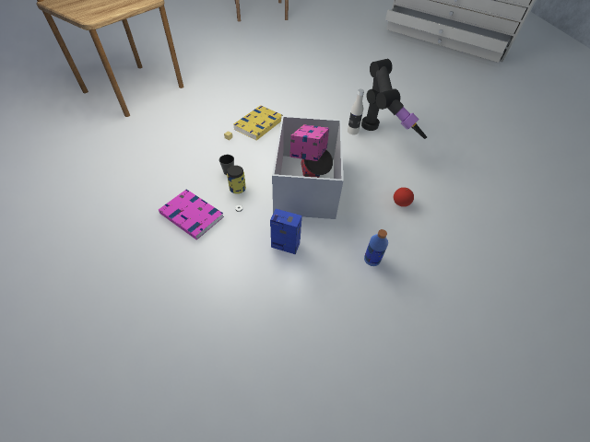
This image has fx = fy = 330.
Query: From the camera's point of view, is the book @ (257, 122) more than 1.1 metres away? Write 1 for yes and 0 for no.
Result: 1
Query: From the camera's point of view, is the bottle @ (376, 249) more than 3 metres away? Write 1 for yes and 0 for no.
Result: 0
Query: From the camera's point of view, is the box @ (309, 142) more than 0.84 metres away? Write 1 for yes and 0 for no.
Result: 1
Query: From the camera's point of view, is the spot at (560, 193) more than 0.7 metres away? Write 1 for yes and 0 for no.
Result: 1
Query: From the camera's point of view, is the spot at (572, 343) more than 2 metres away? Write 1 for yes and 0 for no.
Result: 0
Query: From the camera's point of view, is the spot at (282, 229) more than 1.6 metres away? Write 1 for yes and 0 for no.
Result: 0
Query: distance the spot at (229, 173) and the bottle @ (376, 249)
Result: ~0.66 metres
